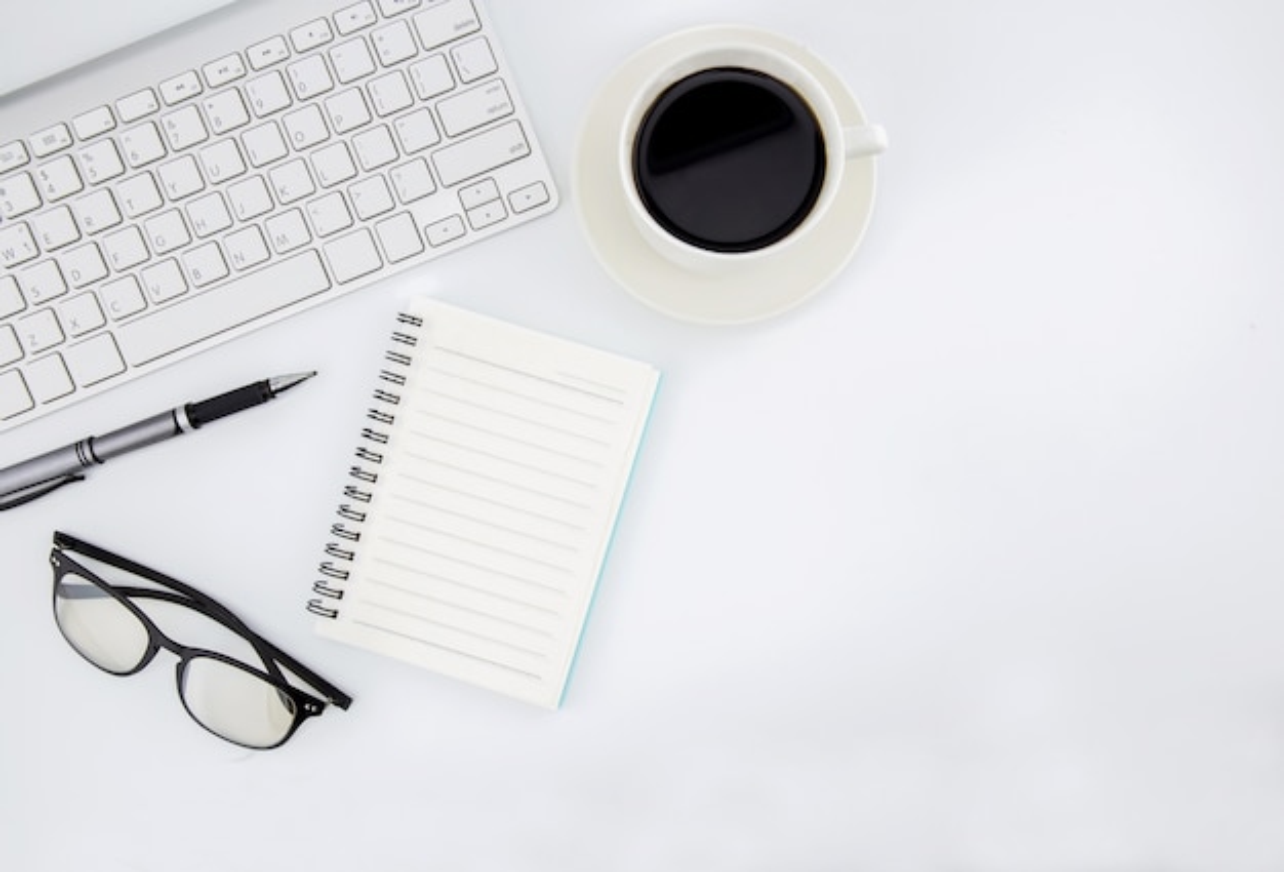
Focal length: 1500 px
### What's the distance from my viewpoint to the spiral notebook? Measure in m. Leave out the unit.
0.638

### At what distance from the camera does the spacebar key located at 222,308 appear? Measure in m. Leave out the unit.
0.632

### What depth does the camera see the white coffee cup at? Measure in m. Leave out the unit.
0.585

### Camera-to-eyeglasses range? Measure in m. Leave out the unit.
0.649

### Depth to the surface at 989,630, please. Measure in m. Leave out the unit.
0.651

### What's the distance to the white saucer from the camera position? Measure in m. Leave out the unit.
0.619

